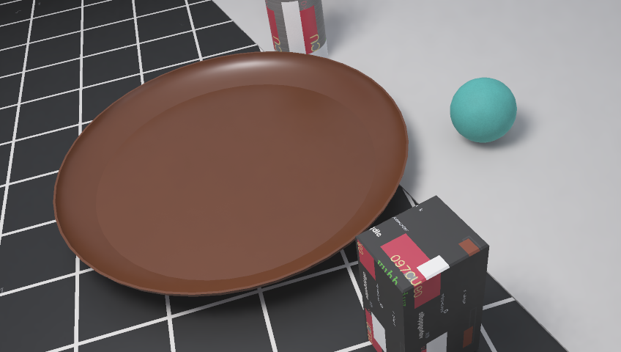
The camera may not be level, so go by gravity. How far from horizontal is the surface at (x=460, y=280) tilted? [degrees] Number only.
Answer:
90
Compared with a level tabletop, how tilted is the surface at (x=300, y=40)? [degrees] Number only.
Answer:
90
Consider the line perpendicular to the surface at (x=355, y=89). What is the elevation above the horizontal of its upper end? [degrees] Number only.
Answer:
55
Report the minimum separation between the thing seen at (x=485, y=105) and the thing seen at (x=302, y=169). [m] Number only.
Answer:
0.031
